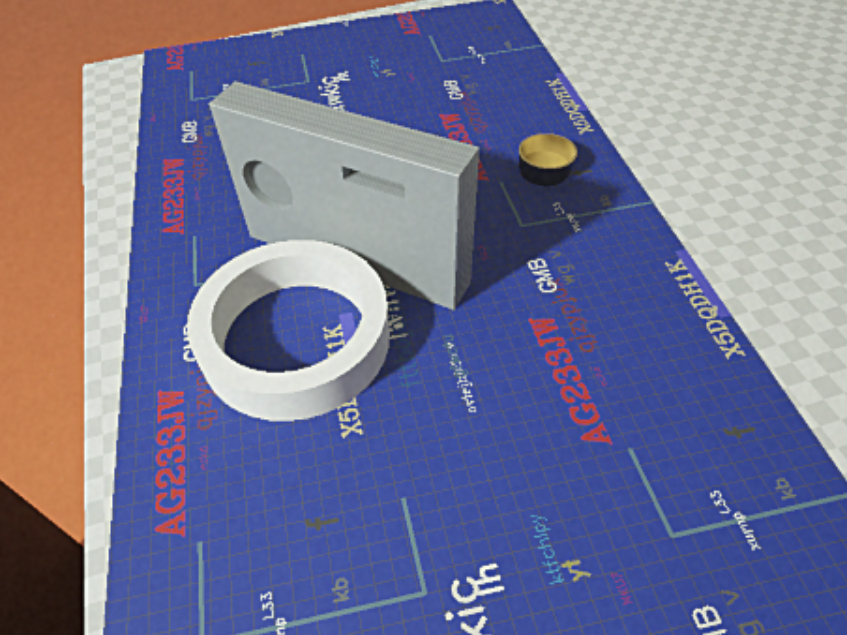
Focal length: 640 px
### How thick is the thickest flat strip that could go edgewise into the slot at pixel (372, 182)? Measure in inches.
0.3

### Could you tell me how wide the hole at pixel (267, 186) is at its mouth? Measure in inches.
1.2

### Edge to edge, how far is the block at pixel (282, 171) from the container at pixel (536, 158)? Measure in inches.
3.6

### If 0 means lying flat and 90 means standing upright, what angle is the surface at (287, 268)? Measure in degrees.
90

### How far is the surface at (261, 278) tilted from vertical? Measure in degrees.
0

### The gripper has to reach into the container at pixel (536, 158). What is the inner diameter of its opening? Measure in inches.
1.3

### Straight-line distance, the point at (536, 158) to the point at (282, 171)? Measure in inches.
6.9

